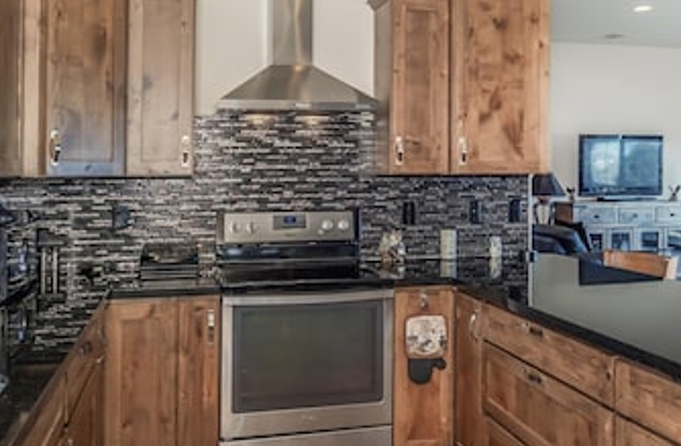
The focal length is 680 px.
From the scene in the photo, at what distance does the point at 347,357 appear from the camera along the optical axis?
296 centimetres

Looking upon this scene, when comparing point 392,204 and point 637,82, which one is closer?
point 392,204

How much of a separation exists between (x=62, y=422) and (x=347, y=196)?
2127 mm

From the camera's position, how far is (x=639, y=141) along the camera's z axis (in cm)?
862

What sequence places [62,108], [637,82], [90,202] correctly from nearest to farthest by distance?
[62,108] < [90,202] < [637,82]

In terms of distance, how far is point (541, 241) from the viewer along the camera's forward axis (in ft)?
20.8

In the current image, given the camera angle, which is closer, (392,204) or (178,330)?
(178,330)

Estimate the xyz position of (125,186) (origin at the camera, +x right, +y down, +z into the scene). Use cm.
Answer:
(-107, -18, 330)

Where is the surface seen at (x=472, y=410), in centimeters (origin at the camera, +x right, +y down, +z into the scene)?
(57, 82, 296)

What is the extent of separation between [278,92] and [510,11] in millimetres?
1253

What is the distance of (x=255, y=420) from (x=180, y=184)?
1245 mm

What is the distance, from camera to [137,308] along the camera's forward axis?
2.75m

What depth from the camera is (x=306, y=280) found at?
297 cm

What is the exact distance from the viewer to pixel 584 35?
8189 millimetres

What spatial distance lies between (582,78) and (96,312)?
25.3 ft

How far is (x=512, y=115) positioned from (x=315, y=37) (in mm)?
1099

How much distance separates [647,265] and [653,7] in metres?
3.94

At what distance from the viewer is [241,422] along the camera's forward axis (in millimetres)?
2822

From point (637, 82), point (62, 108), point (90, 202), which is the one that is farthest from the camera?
point (637, 82)

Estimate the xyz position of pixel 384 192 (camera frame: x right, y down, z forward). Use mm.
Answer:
(231, -163, 3651)

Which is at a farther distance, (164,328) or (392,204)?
(392,204)

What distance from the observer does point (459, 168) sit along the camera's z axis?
3402 millimetres

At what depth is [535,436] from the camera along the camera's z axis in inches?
95.4
